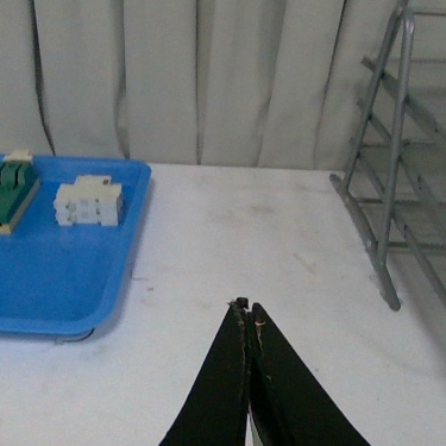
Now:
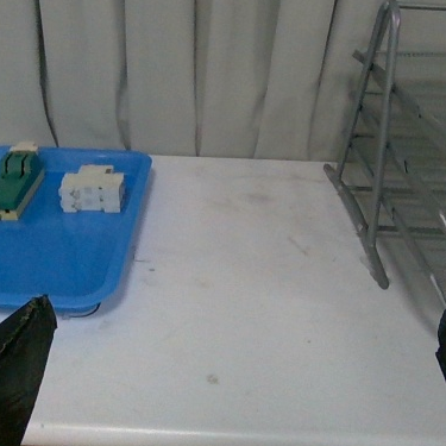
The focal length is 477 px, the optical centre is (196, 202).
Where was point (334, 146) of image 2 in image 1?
[341, 155]
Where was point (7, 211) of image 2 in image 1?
[0, 224]
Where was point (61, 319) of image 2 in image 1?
[53, 344]
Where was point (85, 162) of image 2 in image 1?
[81, 172]
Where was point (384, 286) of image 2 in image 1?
[395, 307]
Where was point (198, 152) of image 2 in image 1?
[199, 161]
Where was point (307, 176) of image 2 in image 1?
[312, 186]
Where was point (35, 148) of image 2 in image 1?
[29, 157]
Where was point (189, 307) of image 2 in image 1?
[189, 331]
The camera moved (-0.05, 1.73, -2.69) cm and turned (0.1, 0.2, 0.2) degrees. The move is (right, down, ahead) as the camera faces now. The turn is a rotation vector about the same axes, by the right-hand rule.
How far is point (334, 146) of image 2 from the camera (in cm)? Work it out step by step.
In image 1: (341, 155)
Lens distortion: small
Corrected for the turn = (341, 155) rotated by (-0.1, -0.2, -0.2) degrees = (339, 155)
Shift in y = 155 - 146 = 9 px, too small to triangulate
Estimated depth ~ 71.6 cm
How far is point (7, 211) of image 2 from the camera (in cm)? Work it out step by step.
In image 1: (0, 224)
Lens distortion: small
Corrected for the turn = (0, 224) rotated by (-0.1, -0.2, -0.2) degrees = (-2, 226)
Shift in y = 226 - 211 = 15 px
Pixels from centre = 226 - 202 = 24 px
Depth = (focal length * move down - pixels from centre * move ahead) / shift = (477 * 1.73 - 24 * (-2.69)) / 15 = (825.21 - (-64.56)) / 15 = 889.77 / 15 = 59.3 cm
